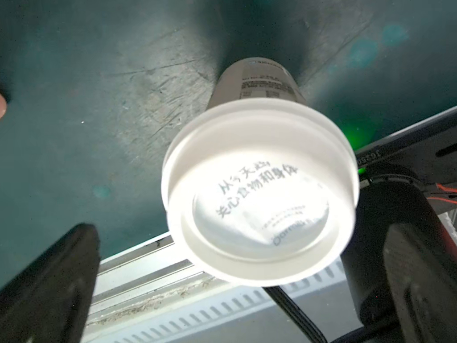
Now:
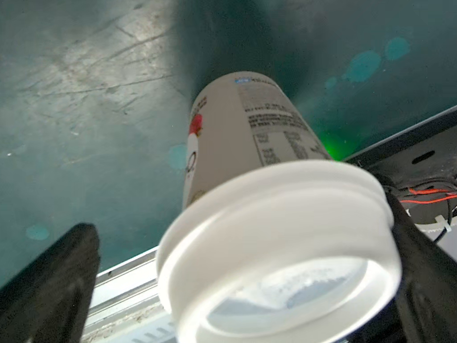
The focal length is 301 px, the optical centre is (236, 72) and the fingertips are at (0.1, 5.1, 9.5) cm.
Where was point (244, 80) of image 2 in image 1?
[252, 62]
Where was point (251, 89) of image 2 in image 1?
[253, 67]
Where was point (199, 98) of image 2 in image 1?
[216, 79]
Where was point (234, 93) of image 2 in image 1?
[240, 70]
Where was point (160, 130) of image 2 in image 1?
[188, 107]
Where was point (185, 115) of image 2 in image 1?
[207, 94]
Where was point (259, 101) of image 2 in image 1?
[257, 73]
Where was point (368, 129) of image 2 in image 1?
[381, 116]
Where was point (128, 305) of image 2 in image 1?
[173, 280]
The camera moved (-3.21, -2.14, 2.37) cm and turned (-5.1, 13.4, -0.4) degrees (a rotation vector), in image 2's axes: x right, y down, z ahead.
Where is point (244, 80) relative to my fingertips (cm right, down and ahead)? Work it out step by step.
In image 1: (252, 62)
Lens distortion: small
Without the rotation = (252, 62) rotated by (5.1, -13.4, 0.4) degrees = (181, 34)
Shift in x = 181 - 244 = -63 px
Pixels from centre = 181 - 236 = -55 px
Depth = (focal length · move right - pixels from centre · move ahead) / shift = (301 · (-3.21) - (-55) · 2.37) / (-63) = (-966.21 - (-130.35)) / (-63) = -835.86 / (-63) = 13.3 cm
Right of the camera = (x - centre x) · depth / focal length = (244 - 236) · 13.3 / 301 = 0.4 cm
Down from the camera = (y - centre y) · depth / focal length = (80 - 72) · 13.3 / 301 = 0.4 cm
From the fingertips = (right, down, depth) - fingertips = (0.4, 0.4, 13.3) - (0.1, 5.1, 9.5) = (0.3, -4.7, 3.8) cm
Between the fingers? no
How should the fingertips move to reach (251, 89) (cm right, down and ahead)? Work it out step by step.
In image 1: (253, 67)
Lens distortion: small
Without the rotation = (253, 67) rotated by (5.1, -13.4, 0.4) degrees = (182, 40)
Shift in x = 182 - 251 = -69 px
Pixels from centre = 182 - 236 = -54 px
Depth = (focal length · move right - pixels from centre · move ahead) / shift = (301 · (-3.21) - (-54) · 2.37) / (-69) = (-966.21 - (-127.98)) / (-69) = -838.23 / (-69) = 12.1 cm
Right of the camera = (x - centre x) · depth / focal length = (251 - 236) · 12.1 / 301 = 0.6 cm
Down from the camera = (y - centre y) · depth / focal length = (89 - 72) · 12.1 / 301 = 0.7 cm
From the fingertips = (right, down, depth) - fingertips = (0.6, 0.7, 12.1) - (0.1, 5.1, 9.5) = (0.5, -4.4, 2.6) cm
Between the fingers? no
